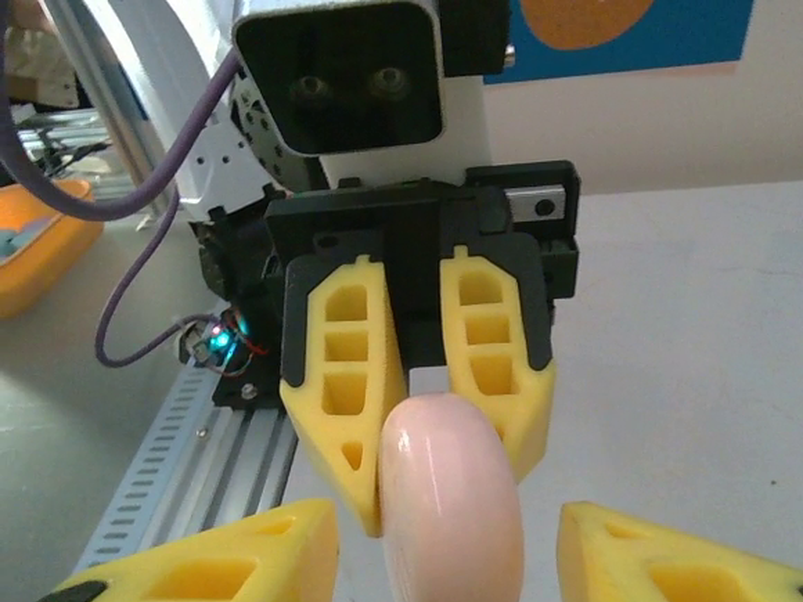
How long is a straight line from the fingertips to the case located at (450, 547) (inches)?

0.5

